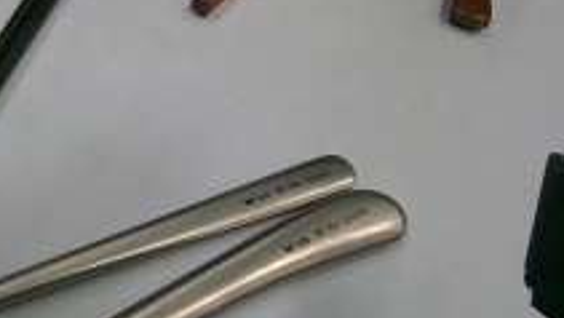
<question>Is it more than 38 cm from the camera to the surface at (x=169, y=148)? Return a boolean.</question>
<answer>false</answer>
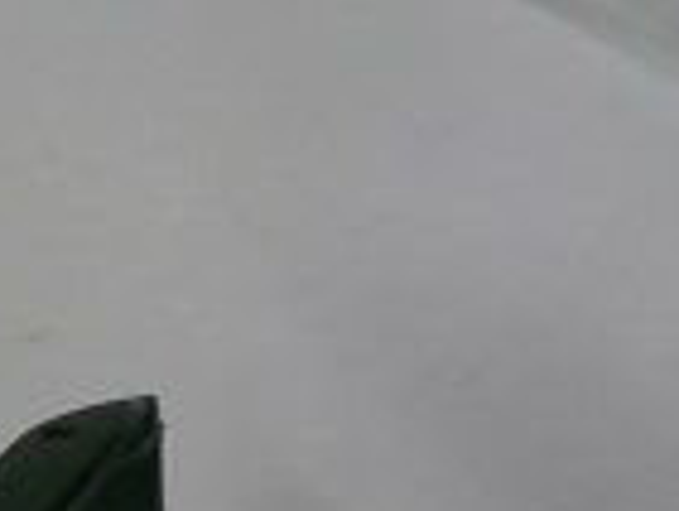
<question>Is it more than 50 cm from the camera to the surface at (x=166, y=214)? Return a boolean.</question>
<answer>false</answer>
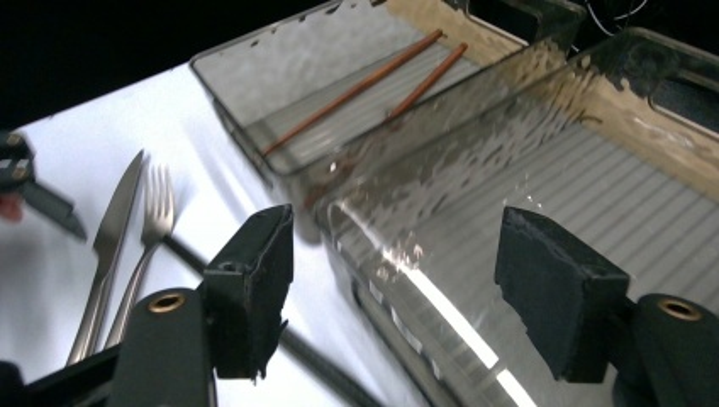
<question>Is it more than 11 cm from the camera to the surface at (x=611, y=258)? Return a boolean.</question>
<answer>true</answer>
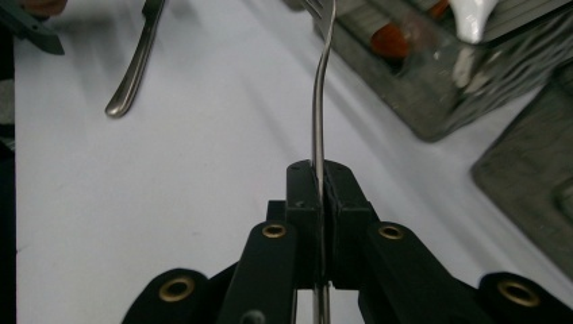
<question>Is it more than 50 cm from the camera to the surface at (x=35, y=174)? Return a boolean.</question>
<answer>false</answer>
